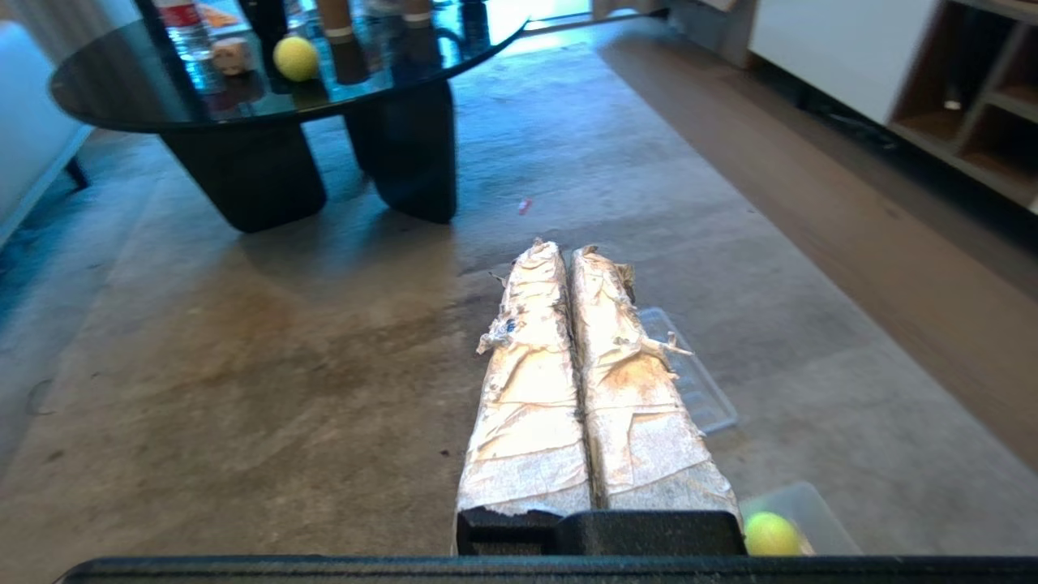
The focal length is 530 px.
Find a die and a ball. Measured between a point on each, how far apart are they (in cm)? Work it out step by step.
Die: at (231, 56), depth ≈ 89.1 cm
Ball: at (296, 58), depth ≈ 82.6 cm
Offset across the image ≈ 14.3 cm
Depth offset = 89.1 - 82.6 = 6.5 cm
Total distance = √(offset across the image² + depth offset²) = √(14.3² + 6.5²) = 15.7 cm
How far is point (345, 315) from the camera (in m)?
1.091
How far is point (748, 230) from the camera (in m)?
1.205
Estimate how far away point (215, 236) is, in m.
1.335
